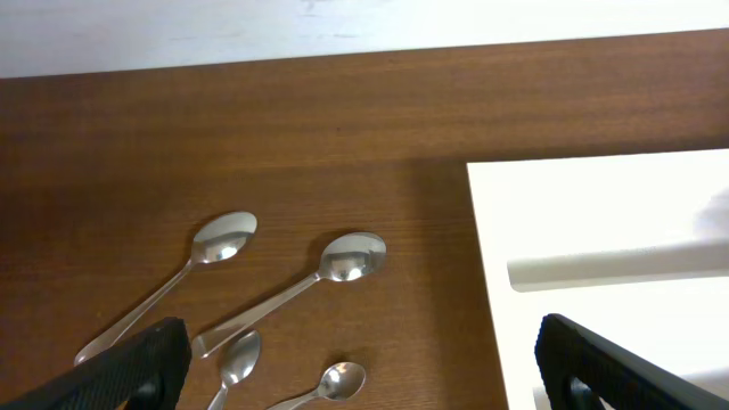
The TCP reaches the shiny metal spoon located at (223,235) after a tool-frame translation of 0.132 m left, 0.103 m down and 0.225 m forward.
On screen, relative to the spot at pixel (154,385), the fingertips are higher.
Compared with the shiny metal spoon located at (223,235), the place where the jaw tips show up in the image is lower.
